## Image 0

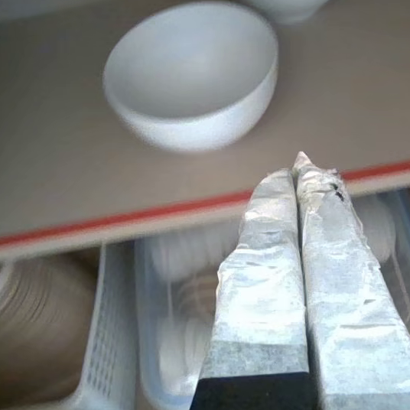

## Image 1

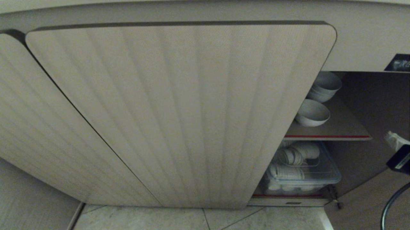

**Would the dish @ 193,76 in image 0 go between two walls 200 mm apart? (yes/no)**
Yes

